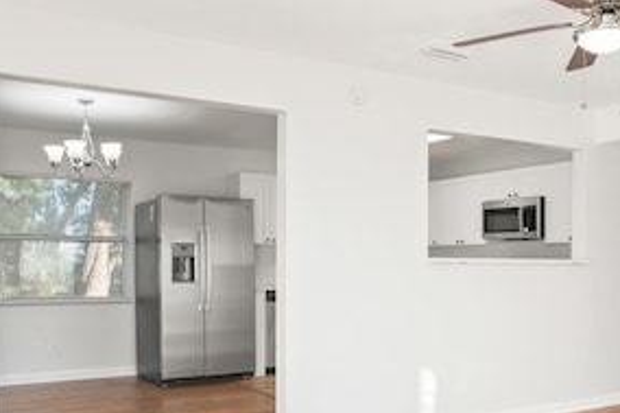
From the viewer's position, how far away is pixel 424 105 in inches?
195

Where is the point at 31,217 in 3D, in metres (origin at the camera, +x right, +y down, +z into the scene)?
(-2.65, 0.12, 7.17)

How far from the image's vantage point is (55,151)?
20.0 feet

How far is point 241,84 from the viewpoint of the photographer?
4.28 metres

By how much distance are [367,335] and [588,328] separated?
6.84 ft

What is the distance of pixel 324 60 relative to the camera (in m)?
4.52

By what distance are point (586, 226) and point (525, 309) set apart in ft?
3.02

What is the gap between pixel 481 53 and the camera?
4341 mm

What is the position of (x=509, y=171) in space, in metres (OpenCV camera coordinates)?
(1.98, -0.34, 7.16)

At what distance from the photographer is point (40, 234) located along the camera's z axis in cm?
717

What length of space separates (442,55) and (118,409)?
11.9 ft

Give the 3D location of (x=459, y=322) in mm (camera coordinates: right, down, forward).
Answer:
(1046, 809, 5011)

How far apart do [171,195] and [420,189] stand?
3.02 metres

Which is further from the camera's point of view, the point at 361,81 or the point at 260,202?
the point at 260,202

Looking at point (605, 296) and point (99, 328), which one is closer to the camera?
point (605, 296)

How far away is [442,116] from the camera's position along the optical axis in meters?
5.03

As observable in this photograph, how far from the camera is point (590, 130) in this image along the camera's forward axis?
5791mm

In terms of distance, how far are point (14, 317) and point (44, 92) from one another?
2491 mm

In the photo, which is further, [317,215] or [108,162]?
[108,162]

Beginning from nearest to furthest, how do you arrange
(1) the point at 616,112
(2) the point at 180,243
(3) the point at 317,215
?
1. (3) the point at 317,215
2. (1) the point at 616,112
3. (2) the point at 180,243

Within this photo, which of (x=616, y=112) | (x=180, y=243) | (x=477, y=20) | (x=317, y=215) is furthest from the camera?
(x=180, y=243)

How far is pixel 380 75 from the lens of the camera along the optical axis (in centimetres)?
476

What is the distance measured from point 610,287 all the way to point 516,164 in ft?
7.55
